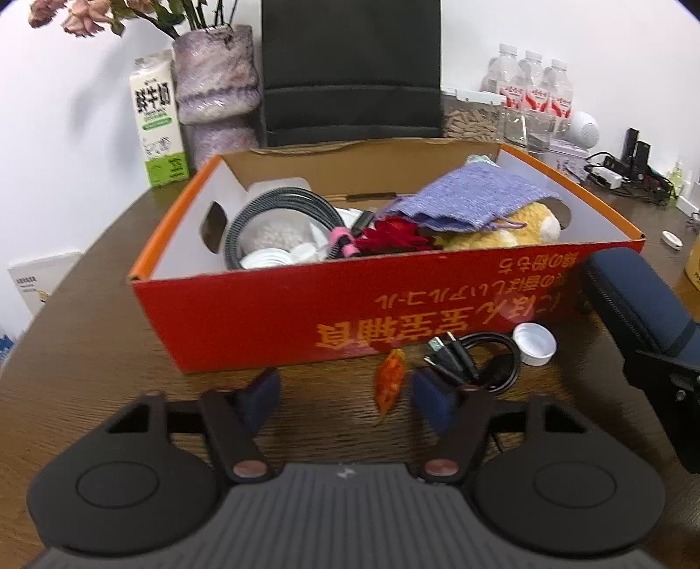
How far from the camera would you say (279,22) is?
12.96 inches

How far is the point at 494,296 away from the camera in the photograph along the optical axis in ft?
0.55

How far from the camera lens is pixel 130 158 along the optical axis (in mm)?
525

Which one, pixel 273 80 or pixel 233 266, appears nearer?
pixel 233 266

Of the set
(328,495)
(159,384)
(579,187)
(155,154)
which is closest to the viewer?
(328,495)

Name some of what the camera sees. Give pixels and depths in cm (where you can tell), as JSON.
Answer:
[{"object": "yellow plush toy", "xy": [516, 227], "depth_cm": 18.9}, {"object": "red cardboard box", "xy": [263, 315], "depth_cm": 15.2}, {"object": "grey cable coil", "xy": [279, 205]}, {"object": "coiled black cable", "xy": [485, 358]}, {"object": "white bottle cap", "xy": [533, 344], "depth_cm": 17.8}, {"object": "case", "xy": [633, 297]}]

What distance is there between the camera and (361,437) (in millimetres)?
148

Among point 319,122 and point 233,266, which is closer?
point 233,266

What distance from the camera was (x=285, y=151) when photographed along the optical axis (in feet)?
1.04

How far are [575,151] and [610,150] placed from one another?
285mm

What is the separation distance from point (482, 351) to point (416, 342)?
4.4 centimetres

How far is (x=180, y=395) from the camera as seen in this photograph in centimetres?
16.7

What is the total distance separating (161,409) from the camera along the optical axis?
0.08 meters

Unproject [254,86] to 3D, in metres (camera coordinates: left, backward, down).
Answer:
(0.139, -0.407, -0.311)

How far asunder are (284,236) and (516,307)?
0.17m

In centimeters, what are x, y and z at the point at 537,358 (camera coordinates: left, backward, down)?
(-11.4, -16.9, 3.9)

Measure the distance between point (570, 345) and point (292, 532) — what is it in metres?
0.22

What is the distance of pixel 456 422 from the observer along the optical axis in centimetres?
7.8
